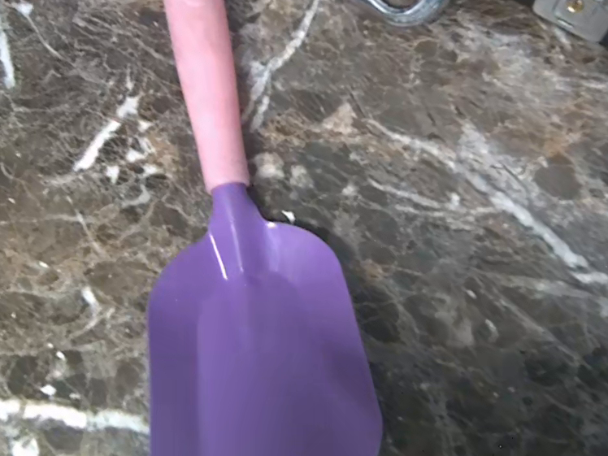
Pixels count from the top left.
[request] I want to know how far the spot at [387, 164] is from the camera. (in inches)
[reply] I'd say 8.6in.
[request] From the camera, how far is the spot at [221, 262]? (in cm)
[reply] I'd estimate 20.2cm.
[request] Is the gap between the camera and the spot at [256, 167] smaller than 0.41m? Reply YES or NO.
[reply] YES
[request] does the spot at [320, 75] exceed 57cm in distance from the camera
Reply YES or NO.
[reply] NO
